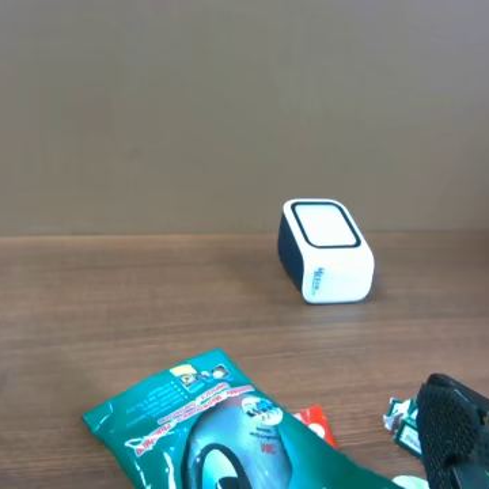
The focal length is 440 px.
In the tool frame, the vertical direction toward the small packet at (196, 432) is down.
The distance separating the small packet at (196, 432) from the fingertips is 24 cm.
